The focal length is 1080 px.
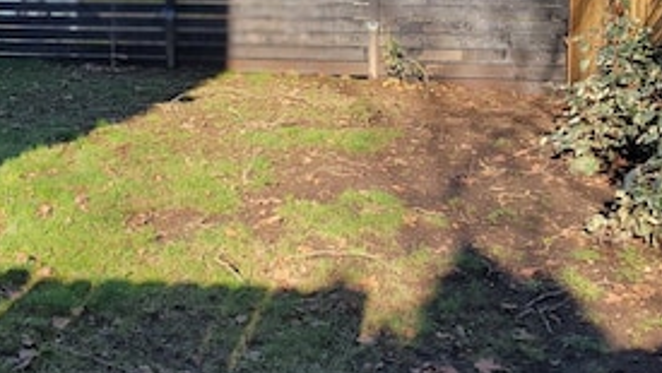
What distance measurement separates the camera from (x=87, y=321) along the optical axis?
4399 millimetres

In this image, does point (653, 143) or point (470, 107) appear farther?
point (470, 107)

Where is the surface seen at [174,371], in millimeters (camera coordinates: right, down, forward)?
(-581, 682, 4005)

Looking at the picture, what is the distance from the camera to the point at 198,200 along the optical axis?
584cm

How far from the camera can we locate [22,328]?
4290 mm

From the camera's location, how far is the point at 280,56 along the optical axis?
1056 cm

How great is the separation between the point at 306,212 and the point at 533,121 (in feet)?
10.9

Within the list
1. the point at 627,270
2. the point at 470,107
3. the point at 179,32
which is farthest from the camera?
the point at 179,32

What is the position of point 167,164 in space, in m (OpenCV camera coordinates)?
(-1.00, -0.13, 6.55)

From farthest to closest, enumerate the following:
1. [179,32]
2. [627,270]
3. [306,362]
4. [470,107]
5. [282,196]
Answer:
[179,32] → [470,107] → [282,196] → [627,270] → [306,362]

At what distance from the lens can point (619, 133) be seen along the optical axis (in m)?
6.39

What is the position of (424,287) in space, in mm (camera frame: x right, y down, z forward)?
(403, 437, 4801)

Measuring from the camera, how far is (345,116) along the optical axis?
8.15m

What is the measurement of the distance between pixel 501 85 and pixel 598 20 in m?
1.76

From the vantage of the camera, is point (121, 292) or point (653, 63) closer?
point (121, 292)

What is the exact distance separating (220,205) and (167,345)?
5.33ft

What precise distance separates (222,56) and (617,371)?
718cm

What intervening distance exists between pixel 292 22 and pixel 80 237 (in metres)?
5.59

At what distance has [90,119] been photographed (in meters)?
7.96

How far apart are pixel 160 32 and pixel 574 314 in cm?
704

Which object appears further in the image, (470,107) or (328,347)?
(470,107)

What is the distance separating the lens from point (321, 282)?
15.9 feet

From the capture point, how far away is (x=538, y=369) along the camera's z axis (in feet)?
13.6
